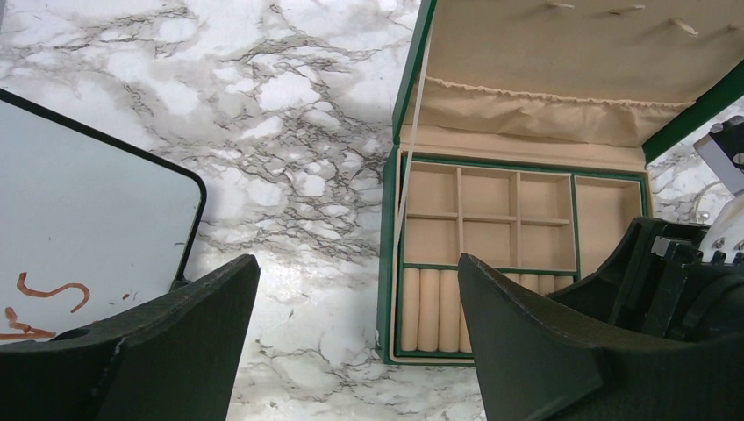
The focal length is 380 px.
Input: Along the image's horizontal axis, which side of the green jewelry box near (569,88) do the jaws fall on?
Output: Left.
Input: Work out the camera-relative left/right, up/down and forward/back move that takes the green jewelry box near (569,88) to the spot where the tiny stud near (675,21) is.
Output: Right: 0.038 m, up: 0.023 m, back: 0.051 m.
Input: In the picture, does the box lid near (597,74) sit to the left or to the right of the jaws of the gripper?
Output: Right.
